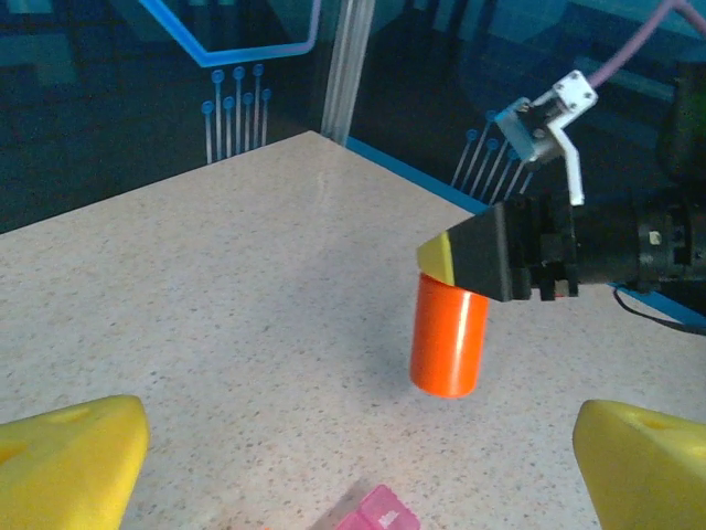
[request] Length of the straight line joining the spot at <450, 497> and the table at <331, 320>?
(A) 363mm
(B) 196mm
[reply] (B) 196mm
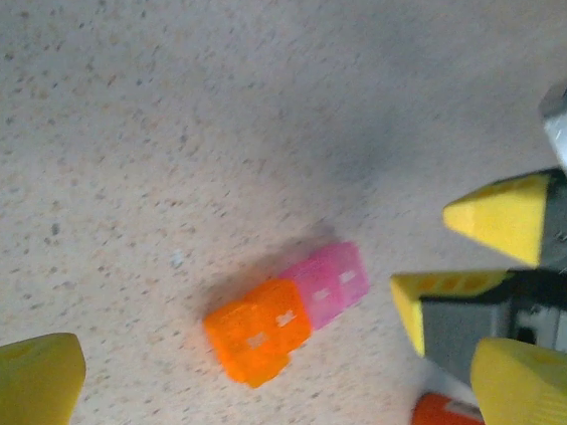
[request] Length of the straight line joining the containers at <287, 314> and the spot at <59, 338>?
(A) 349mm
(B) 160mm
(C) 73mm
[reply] (B) 160mm
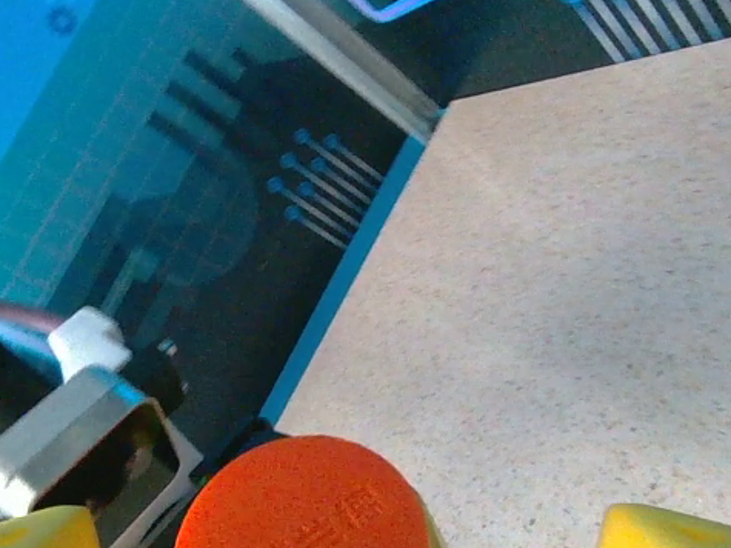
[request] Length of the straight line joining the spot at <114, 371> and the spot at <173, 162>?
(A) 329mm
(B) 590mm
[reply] (B) 590mm
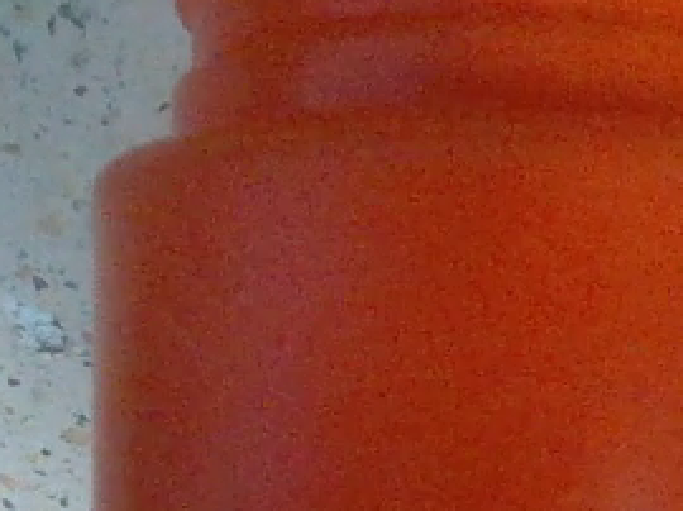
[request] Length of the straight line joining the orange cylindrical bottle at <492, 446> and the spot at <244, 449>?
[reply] 13mm.
